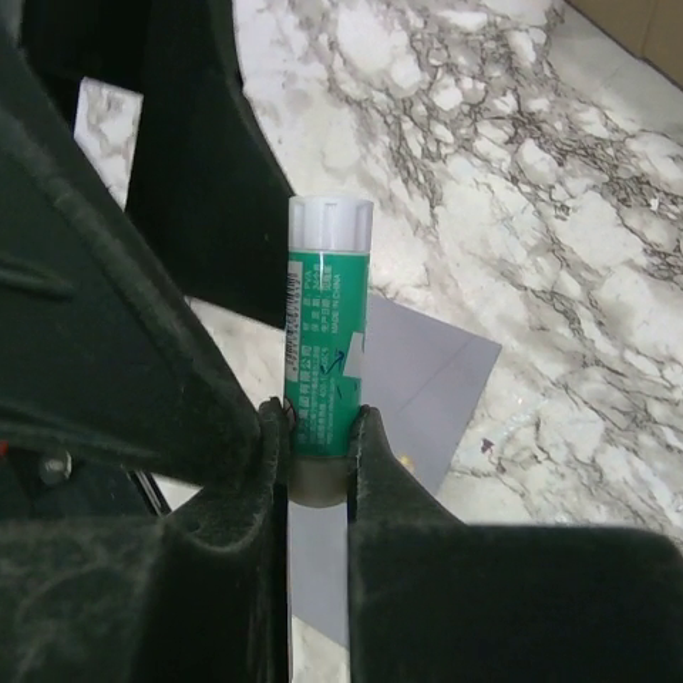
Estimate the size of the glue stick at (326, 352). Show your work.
Real span ≈ 7.0 cm
Endpoints: (322, 506), (331, 197)
Span in pixels = sqrt((331 - 322)^2 + (506 - 197)^2) = 309 px
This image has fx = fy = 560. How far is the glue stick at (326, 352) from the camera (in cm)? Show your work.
Distance = focal length * real span / span in pixels = 560 * 7.0 / 309 = 12.7 cm
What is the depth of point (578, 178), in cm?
38.9
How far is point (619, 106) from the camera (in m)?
0.393
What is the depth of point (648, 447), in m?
0.337
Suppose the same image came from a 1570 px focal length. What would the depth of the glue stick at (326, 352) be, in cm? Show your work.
Distance = focal length * real span / span in pixels = 1570 * 7.0 / 309 = 35.6 cm
